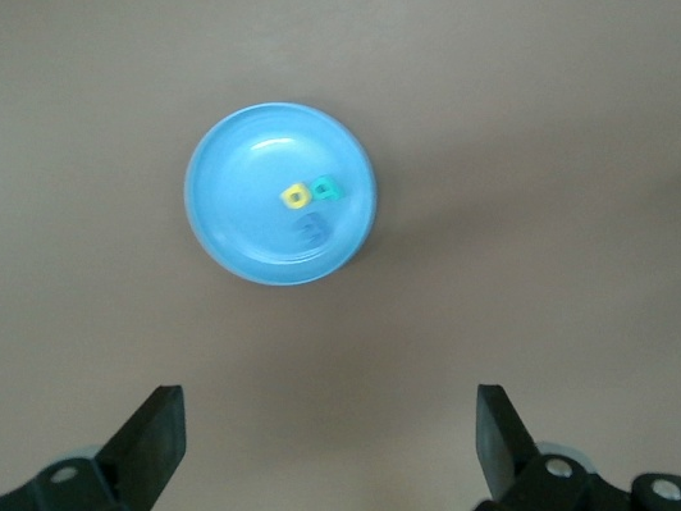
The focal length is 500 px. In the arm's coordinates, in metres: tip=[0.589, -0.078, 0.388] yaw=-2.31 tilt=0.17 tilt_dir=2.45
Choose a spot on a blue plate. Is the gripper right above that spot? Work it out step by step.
Blue plate: pixel (280, 190)
Going straight down, the gripper lands at: (350, 176)
Offset right in the picture ≈ -0.076 m
Offset up in the picture ≈ -0.013 m
Picture right, in the arm's axes = (cos(yaw), sin(yaw)) = (cos(-2.31), sin(-2.31)) = (-0.674, -0.739)
Picture up, in the arm's axes = (-sin(yaw), cos(yaw)) = (0.739, -0.674)
Move = offset right × picture right + offset up × picture up = -0.076 × (-0.674, -0.739) + (-0.013) × (0.739, -0.674) = (0.042, 0.065) m
Goal = tip + move = (0.589, -0.078) + (0.042, 0.065) = (0.631, -0.013) m
Length of the move = √(0.042² + 0.065²) = 0.077 m
Lined up (within 0.02 m)? 0.077 ≥ 0.02, so no
